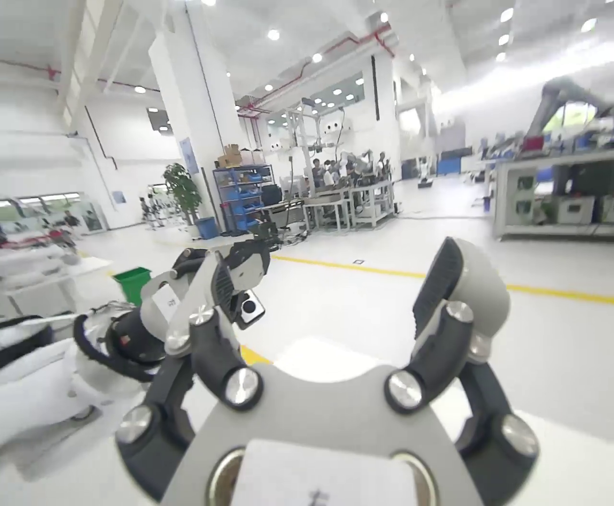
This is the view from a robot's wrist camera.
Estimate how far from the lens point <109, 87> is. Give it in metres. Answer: Maybe 6.680 m.
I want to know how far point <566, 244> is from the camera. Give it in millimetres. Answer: Roughly 2221 mm from the viewpoint.
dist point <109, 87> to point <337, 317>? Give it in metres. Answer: 10.002 m
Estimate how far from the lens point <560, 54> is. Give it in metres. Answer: 5.781 m.
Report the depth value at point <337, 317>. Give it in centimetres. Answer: Depth: 171.8 cm.
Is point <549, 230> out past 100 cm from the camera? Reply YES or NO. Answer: YES
